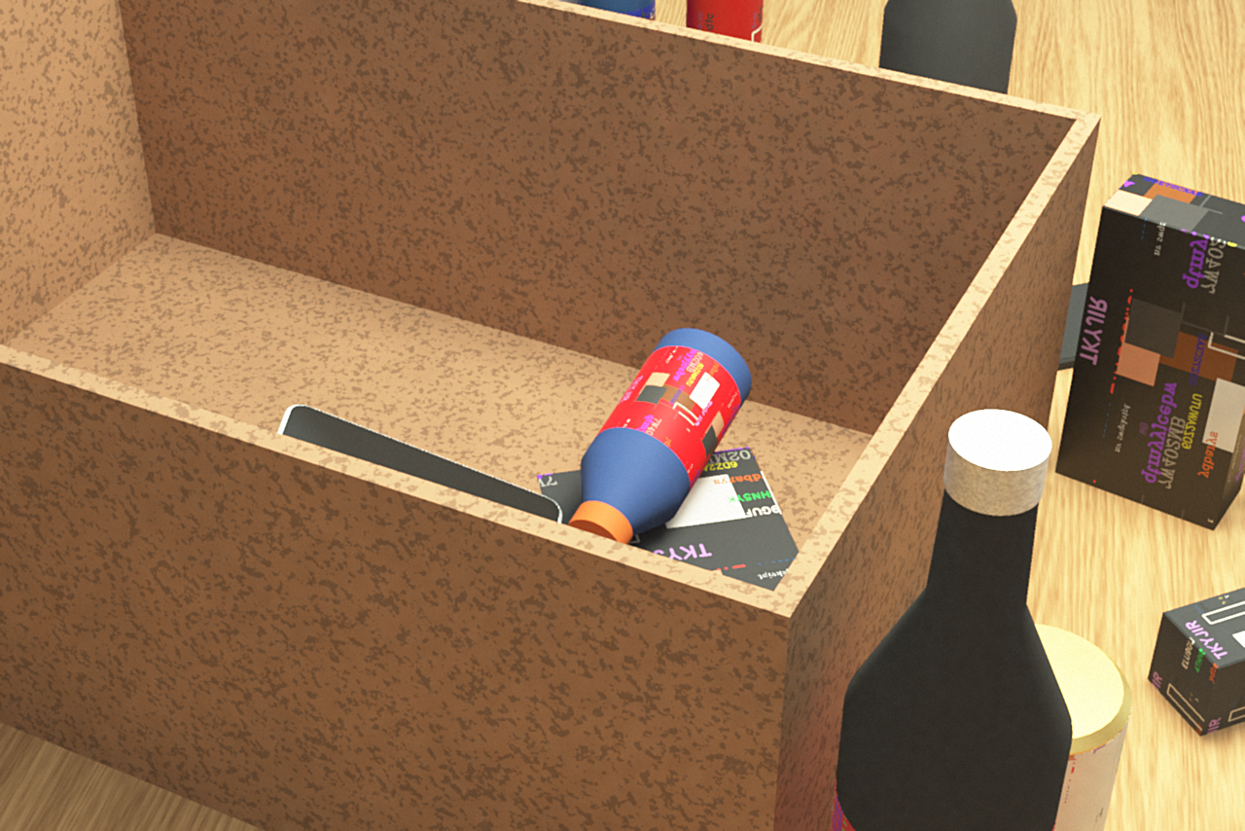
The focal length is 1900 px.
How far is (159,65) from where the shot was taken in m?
1.160

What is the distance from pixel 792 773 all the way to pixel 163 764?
30.8 centimetres

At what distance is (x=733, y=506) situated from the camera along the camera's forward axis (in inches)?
38.64

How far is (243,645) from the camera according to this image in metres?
0.767

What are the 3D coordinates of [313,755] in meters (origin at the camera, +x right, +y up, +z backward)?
(-0.128, -0.141, -0.786)

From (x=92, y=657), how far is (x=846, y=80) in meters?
0.457

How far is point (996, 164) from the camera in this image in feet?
3.090

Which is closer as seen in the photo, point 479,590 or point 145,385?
point 479,590

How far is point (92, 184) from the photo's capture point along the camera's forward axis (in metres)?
1.170

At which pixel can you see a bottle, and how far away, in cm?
(660,435), 93.9 cm

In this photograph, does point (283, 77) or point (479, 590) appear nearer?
point (479, 590)

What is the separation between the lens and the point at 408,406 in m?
1.087

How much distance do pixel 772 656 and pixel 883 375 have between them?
429mm

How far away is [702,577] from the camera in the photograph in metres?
0.638

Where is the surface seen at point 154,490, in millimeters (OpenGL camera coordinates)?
(-182, -29, -738)

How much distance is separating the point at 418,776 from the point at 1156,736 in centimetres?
35.3

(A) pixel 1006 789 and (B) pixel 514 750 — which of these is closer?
(A) pixel 1006 789

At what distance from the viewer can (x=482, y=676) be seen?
2.327 feet
